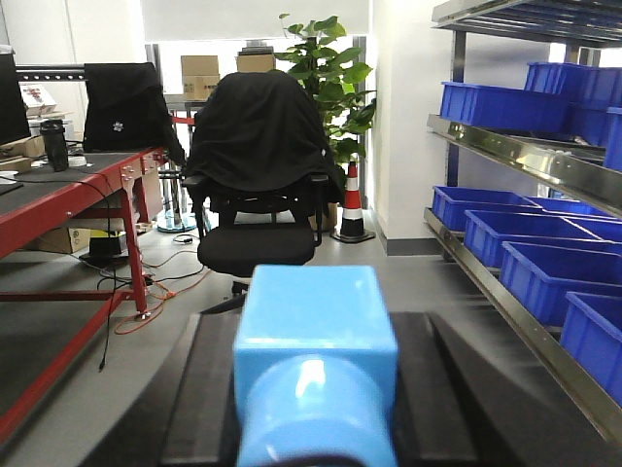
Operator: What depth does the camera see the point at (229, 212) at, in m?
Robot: 2.201
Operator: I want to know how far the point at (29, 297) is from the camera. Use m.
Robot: 2.301
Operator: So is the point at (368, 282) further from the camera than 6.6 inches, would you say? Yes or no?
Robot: No
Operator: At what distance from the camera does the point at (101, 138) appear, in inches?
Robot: 94.0
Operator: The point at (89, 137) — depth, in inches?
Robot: 93.3
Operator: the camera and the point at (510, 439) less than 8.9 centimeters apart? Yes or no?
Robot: Yes
